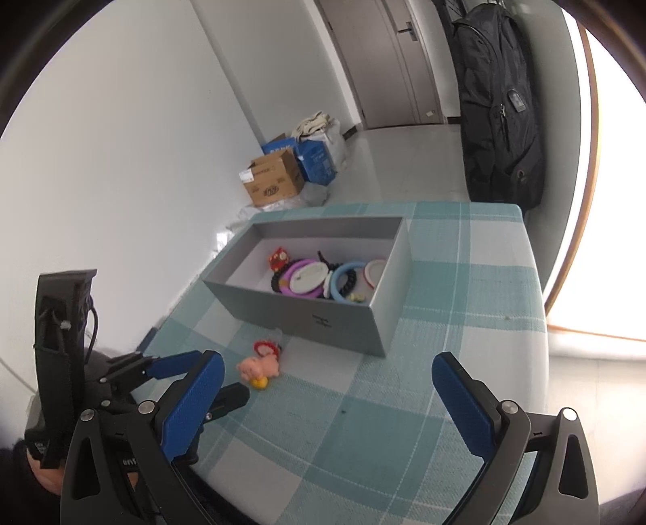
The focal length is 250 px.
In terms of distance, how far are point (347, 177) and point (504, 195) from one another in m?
1.250

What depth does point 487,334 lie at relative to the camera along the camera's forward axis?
0.528 ft

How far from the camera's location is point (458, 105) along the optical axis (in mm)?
1640

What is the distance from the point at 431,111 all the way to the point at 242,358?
2.539 metres

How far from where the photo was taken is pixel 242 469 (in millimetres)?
144

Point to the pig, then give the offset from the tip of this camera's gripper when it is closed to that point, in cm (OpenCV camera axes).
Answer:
(259,368), offset (-5.9, 3.5, 6.2)

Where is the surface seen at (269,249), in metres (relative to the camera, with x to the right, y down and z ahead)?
(-0.076, -0.039, 0.306)

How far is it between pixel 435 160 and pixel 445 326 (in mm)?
1510

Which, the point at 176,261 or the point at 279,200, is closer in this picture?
the point at 176,261

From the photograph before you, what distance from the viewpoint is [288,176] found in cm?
112.8

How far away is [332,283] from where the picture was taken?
0.228 meters

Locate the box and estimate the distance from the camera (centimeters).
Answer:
(307, 319), 18.5 centimeters

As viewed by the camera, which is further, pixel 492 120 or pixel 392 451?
pixel 492 120

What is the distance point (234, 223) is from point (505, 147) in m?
1.232

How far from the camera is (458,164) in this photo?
1.227 metres

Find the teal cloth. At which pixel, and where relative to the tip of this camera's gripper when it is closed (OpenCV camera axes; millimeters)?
(464, 283), offset (121, -34, 73)

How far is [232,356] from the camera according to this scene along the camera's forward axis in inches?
9.10

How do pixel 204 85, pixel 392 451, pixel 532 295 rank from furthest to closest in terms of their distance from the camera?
pixel 204 85 → pixel 532 295 → pixel 392 451

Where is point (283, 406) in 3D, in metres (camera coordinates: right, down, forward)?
(-0.036, 0.100, 0.178)

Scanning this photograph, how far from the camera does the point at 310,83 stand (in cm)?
157.5
